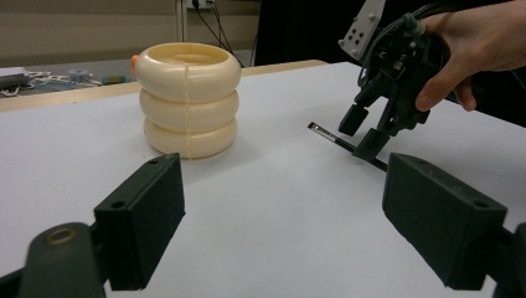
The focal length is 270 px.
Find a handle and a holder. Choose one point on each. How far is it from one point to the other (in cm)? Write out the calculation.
Handle: pixel (325, 133), depth ≈ 37.1 cm
Holder: pixel (187, 98), depth ≈ 24.7 cm
Difference in the image plane ≈ 15.7 cm
Depth difference = 37.1 − 24.7 = 12.4 cm
Straight-line distance = √(difference in the image plane² + depth difference²) = √(15.7² + 12.4²) = 20.0 cm
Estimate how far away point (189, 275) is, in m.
0.18
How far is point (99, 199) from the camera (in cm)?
23.1
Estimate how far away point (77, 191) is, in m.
0.23
